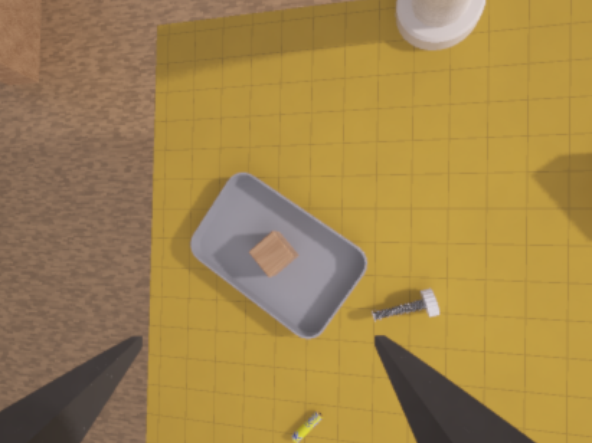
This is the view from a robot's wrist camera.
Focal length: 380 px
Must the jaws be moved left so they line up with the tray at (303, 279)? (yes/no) No.
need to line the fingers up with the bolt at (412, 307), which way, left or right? right
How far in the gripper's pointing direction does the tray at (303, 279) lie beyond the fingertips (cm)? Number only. 29
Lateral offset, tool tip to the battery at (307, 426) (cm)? right: 4
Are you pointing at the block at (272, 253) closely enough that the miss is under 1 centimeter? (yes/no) No.
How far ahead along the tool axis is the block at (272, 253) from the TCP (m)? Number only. 0.27
